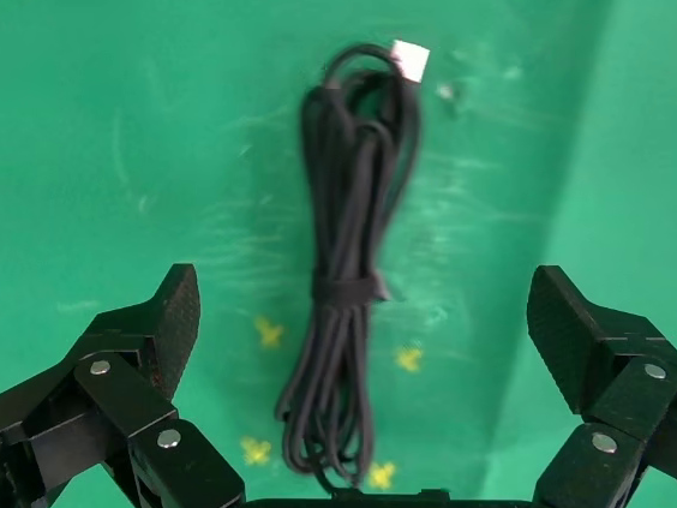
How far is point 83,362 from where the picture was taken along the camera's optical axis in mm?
107

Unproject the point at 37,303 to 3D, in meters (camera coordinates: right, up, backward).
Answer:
(-0.131, -0.021, -0.226)

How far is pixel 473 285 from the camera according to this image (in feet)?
0.734

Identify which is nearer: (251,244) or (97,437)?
(97,437)

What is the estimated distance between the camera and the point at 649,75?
0.670 feet

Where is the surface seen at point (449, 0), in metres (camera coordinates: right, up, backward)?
(0.042, 0.097, -0.198)

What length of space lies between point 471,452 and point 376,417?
47 mm

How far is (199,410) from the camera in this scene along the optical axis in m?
0.237

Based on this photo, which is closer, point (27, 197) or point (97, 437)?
point (97, 437)

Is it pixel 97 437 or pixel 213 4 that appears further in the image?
pixel 213 4

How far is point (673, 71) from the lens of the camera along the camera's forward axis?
0.204 metres

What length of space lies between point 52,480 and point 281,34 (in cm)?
16.7

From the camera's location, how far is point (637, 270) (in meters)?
0.222

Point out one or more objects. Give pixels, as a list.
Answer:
- data cable (353,280)

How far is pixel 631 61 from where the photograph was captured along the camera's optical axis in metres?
0.203

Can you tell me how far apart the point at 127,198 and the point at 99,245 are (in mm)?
24

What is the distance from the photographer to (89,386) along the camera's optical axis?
0.100 m

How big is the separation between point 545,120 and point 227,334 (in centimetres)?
16.0
